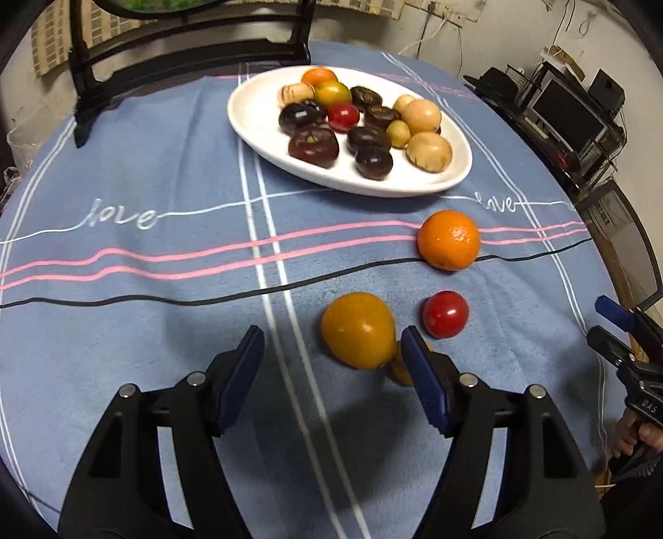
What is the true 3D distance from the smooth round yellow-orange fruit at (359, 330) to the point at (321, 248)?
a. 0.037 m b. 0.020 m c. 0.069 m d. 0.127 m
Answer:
c. 0.069 m
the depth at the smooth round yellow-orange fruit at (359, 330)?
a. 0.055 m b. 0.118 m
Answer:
b. 0.118 m
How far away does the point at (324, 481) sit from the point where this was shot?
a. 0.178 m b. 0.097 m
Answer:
b. 0.097 m
